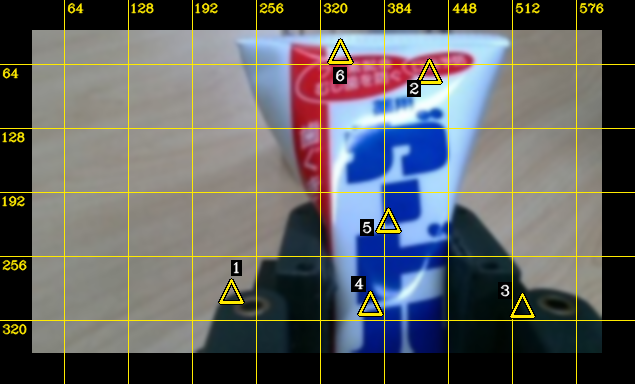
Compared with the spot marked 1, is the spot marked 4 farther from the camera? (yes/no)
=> no
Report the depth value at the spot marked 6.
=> 84 millimetres from the camera.
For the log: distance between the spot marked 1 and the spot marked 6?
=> 178 millimetres
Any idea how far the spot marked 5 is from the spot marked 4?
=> They're about 17 millimetres apart.
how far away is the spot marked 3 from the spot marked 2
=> Straight line: 46 millimetres.
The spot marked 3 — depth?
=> Somewhere near 69 millimetres.
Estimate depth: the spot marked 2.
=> It's roughly 84 millimetres from the lens.
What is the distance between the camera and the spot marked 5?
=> Maybe 86 millimetres.
